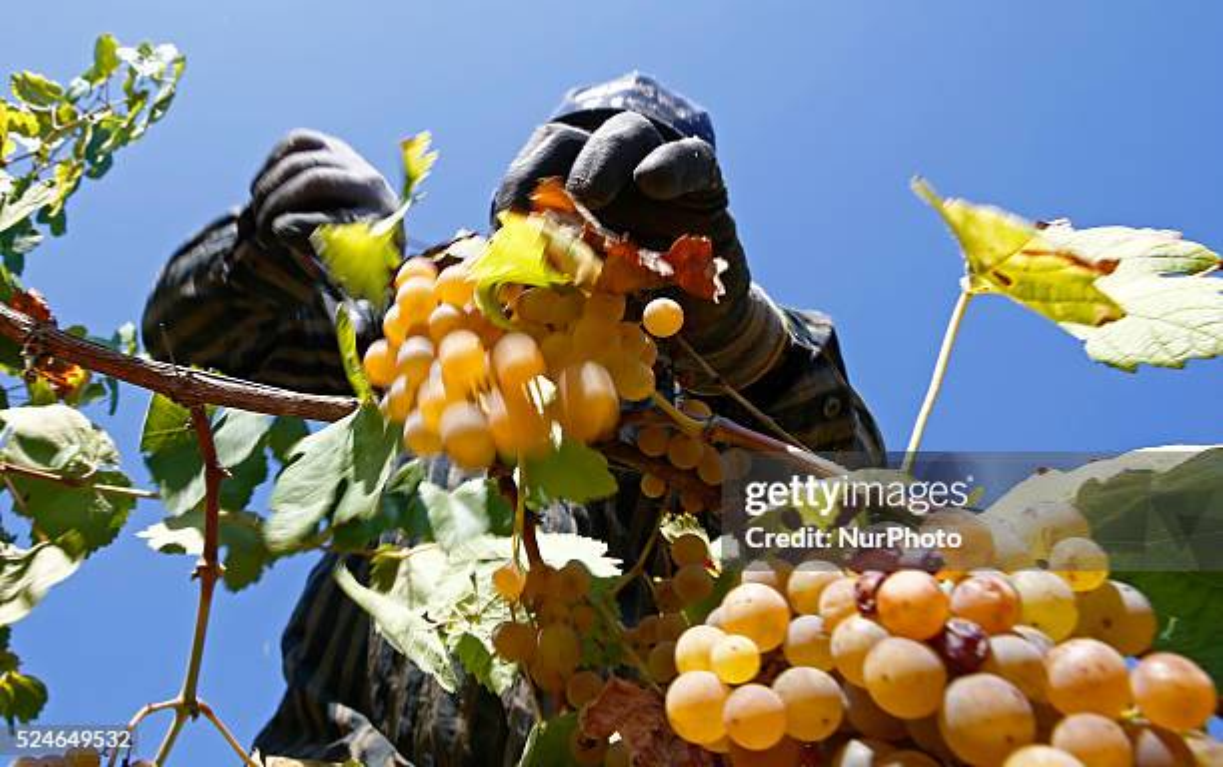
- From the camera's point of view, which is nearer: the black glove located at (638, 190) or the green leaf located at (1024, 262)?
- The green leaf
